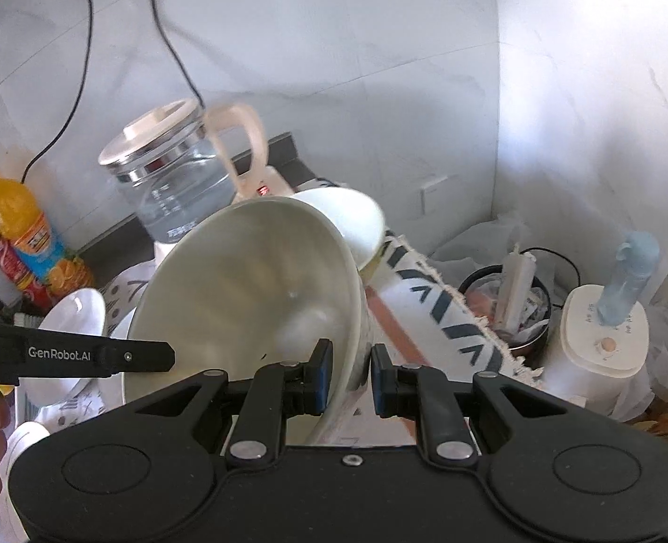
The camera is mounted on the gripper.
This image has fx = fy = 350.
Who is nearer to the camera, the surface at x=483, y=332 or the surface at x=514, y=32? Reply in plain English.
Between the surface at x=514, y=32 and the surface at x=483, y=332, the nearer to the camera turns out to be the surface at x=483, y=332.
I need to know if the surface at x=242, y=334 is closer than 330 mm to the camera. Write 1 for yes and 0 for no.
1
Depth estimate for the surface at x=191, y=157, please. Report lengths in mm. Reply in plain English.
In this image, the depth of the surface at x=191, y=157 is roughly 380 mm.
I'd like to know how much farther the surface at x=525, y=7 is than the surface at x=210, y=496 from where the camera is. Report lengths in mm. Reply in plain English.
Compared with the surface at x=210, y=496, the surface at x=525, y=7 is farther from the lens by 463 mm.
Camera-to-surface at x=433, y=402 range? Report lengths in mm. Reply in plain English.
The camera is separated from the surface at x=433, y=402 by 75 mm.
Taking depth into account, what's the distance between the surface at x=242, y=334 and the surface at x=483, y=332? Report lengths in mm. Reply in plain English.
A straight line from the surface at x=242, y=334 to the surface at x=483, y=332 would be 234 mm long.
